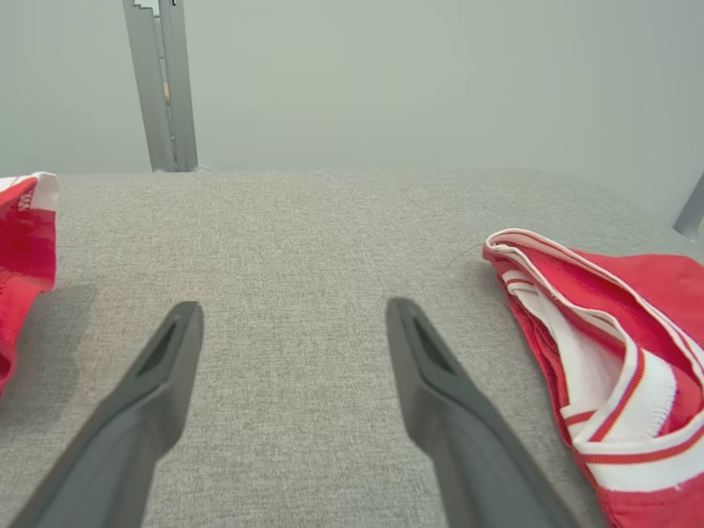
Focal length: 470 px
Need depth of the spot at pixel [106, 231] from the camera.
approx. 0.296m
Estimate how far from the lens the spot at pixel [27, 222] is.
approx. 0.181m
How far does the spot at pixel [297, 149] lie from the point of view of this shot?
approx. 0.740m
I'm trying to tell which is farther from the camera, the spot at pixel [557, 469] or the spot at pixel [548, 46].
the spot at pixel [548, 46]
